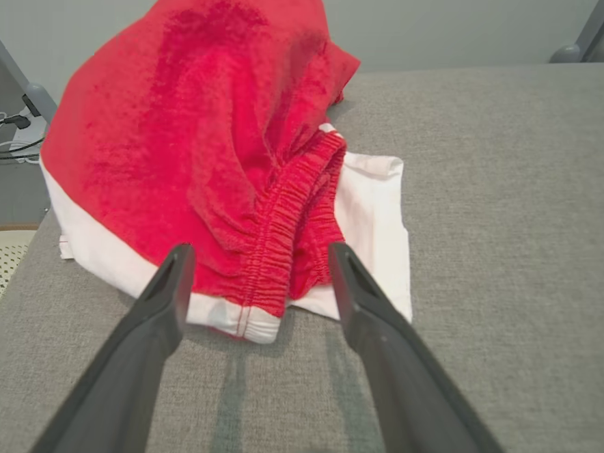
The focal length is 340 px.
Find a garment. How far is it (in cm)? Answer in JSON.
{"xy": [195, 146], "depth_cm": 15.1}
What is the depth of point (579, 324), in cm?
15.5
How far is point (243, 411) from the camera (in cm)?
15.7
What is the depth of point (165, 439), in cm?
15.5
